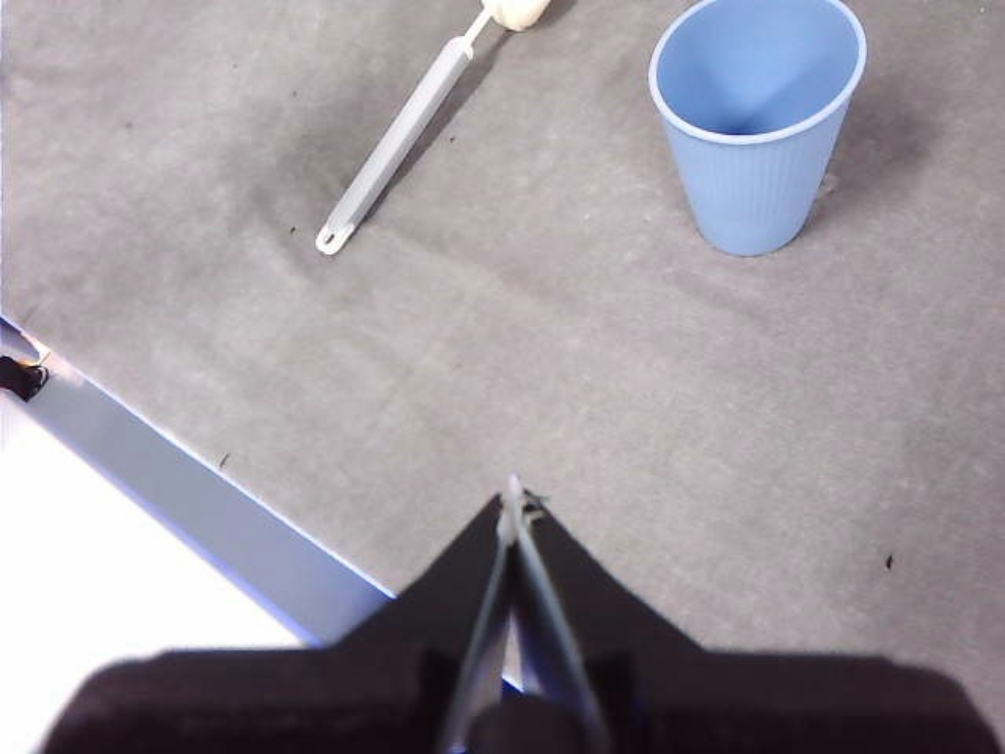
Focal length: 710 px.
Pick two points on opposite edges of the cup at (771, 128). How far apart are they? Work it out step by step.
Real size: about 6.9 cm
Opposite edges: (663, 128), (840, 128)
Size in pixels = 840 - 663 = 177 px
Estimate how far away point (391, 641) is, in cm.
8.0
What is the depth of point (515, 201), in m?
0.429
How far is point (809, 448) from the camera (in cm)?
33.1
